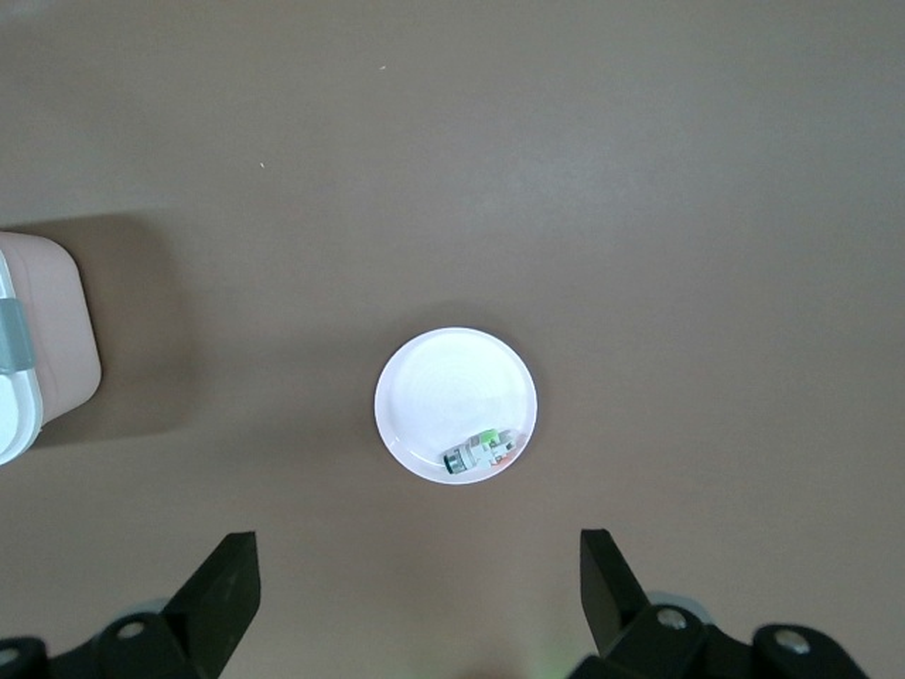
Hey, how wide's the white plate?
18.4 cm.
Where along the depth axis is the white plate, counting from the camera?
63.0 cm.
